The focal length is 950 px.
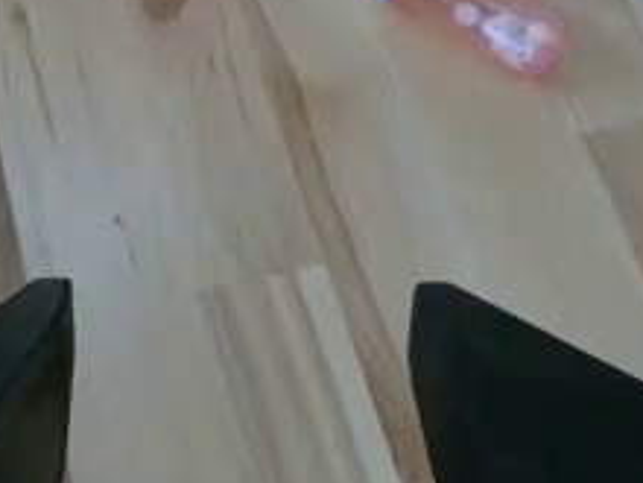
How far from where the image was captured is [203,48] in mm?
309

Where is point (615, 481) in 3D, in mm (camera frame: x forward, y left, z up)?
(74, -21, -17)

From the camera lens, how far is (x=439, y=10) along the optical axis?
12.92 inches

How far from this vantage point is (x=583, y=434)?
0.08m

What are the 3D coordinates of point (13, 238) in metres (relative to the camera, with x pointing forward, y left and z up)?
(0.278, 0.094, 0.001)

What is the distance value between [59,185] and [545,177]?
6.05 inches

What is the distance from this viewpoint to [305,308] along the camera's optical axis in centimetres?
28.8

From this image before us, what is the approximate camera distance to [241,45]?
312 millimetres

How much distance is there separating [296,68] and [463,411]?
229 millimetres

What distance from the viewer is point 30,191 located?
284 millimetres

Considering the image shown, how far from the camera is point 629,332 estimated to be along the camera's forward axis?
30.3 cm

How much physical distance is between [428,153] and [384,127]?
0.02 m

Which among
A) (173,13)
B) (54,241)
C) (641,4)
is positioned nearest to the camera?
(54,241)

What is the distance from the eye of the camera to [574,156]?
31.9cm

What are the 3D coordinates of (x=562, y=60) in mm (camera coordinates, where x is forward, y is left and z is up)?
(330, -79, 62)

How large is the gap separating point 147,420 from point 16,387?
0.658 ft

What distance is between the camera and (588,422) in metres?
0.08

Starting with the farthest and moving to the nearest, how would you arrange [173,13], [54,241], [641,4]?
[641,4]
[173,13]
[54,241]

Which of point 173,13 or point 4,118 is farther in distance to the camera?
point 173,13

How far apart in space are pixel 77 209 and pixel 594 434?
0.756 feet

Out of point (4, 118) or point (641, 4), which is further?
point (641, 4)
